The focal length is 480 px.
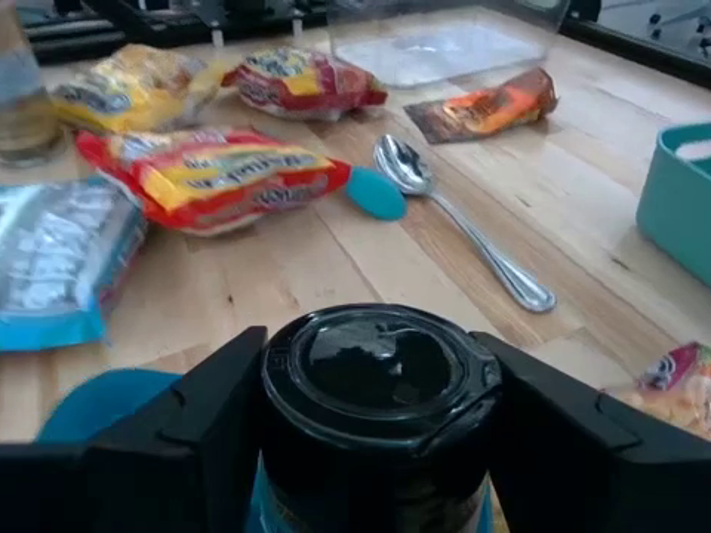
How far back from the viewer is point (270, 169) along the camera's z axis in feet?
0.953

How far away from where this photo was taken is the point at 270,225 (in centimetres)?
31.9

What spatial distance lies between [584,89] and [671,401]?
419 millimetres

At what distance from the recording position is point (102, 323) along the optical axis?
228 mm

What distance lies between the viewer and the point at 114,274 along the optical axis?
9.74 inches

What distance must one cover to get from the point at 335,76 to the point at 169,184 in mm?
218

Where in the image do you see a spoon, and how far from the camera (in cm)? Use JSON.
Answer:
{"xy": [458, 222], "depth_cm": 32.6}

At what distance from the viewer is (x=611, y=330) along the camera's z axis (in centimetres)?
26.2

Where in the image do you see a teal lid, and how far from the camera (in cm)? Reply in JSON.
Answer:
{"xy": [378, 193], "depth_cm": 33.4}

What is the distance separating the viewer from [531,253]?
30.7 cm

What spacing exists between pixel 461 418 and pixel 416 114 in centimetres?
40.9

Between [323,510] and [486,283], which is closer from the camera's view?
[323,510]

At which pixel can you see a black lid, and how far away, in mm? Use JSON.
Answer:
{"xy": [378, 369], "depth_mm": 87}

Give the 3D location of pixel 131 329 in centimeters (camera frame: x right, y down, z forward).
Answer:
(-11.9, 3.3, 24.8)

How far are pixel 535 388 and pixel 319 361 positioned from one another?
3.6 centimetres

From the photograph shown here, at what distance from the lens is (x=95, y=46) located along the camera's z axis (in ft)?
1.796

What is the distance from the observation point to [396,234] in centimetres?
31.7

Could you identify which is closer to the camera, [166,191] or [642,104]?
[166,191]

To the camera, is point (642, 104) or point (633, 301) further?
point (642, 104)

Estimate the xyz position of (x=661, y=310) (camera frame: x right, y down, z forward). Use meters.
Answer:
(0.167, 0.024, 0.274)
